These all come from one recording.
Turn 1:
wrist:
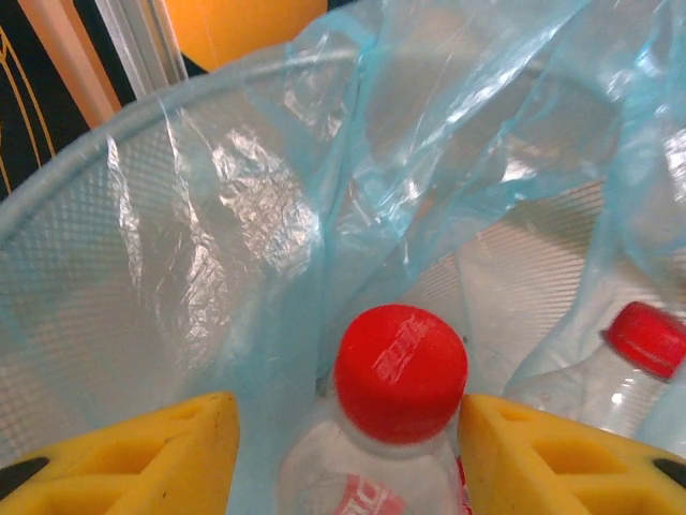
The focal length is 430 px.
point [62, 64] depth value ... 32.4cm.
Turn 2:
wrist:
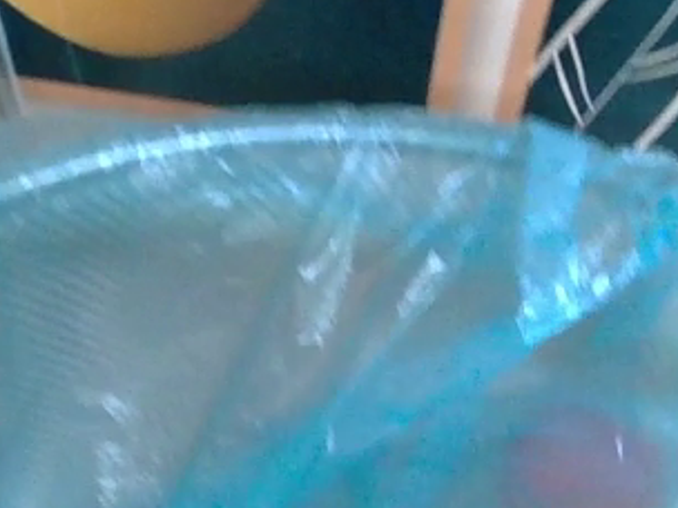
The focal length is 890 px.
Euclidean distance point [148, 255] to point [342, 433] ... 6.1cm.
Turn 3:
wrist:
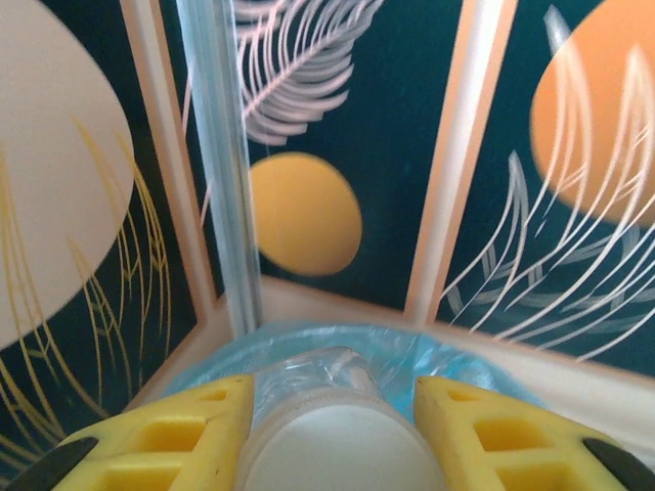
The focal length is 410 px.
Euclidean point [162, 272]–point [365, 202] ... 24.2cm.
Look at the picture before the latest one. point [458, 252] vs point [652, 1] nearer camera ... Point [458, 252].
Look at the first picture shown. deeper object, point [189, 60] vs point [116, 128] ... Point [189, 60].
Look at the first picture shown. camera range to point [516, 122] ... 16.2cm.
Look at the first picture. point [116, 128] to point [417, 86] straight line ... 11.3cm.
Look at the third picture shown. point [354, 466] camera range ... 6.9cm.
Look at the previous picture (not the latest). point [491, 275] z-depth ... 17.8cm.
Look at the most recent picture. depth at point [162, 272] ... 44.6cm.
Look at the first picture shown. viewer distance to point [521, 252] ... 20.0cm.
